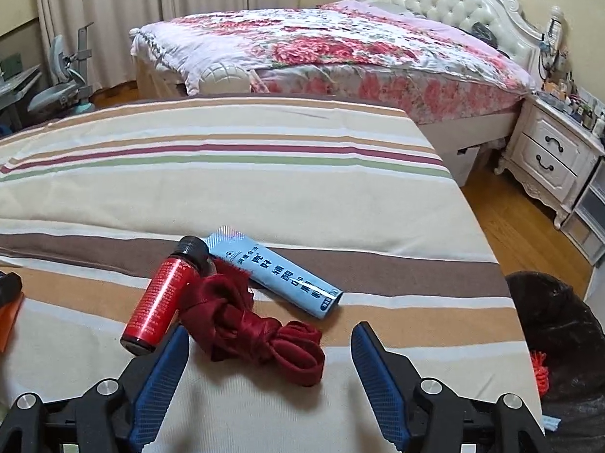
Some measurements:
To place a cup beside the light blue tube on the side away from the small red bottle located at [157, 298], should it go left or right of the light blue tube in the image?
right
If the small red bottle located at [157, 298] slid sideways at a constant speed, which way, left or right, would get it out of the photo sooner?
left
